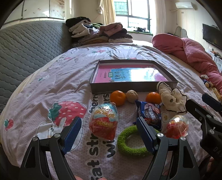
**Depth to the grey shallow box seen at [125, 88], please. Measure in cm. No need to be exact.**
25 centimetres

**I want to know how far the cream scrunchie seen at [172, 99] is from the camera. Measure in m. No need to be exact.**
0.15 metres

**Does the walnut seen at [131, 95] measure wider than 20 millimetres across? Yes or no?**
yes

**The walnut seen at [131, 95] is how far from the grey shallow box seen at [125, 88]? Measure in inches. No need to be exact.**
2 inches

